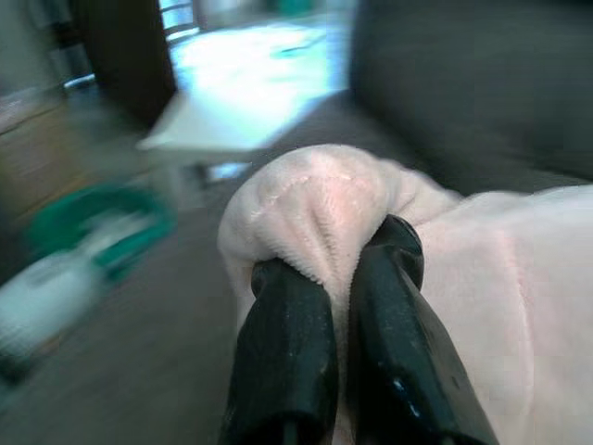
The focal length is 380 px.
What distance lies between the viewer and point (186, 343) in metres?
0.28

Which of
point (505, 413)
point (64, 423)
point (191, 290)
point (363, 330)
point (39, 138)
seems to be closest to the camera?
point (363, 330)

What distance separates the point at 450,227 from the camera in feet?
0.40

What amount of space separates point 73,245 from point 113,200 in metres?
0.14

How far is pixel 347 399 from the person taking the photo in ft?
0.22

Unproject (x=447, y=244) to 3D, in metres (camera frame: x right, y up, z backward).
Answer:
(0.045, -0.008, -0.115)

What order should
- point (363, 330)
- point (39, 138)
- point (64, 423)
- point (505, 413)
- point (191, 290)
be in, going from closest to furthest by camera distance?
point (363, 330) → point (505, 413) → point (64, 423) → point (191, 290) → point (39, 138)

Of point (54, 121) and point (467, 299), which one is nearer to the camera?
point (467, 299)

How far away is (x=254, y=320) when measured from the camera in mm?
62

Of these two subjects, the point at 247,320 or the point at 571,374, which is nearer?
the point at 247,320

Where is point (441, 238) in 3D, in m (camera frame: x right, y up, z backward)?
(0.043, -0.006, -0.117)

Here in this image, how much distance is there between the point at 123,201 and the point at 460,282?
94.8cm

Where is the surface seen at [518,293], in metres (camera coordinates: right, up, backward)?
(0.061, -0.021, -0.106)

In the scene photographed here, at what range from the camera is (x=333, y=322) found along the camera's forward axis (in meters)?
0.06

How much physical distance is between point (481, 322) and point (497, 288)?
0.01 metres

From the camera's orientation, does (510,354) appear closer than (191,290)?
Yes

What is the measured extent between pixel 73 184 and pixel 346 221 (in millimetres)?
1079

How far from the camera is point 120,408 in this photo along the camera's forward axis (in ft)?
0.81

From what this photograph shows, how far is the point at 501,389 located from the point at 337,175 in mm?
65

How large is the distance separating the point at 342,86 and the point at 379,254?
585 mm

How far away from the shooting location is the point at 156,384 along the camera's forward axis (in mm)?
261

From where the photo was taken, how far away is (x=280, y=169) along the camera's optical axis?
8.1 centimetres

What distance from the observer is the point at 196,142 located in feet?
2.97
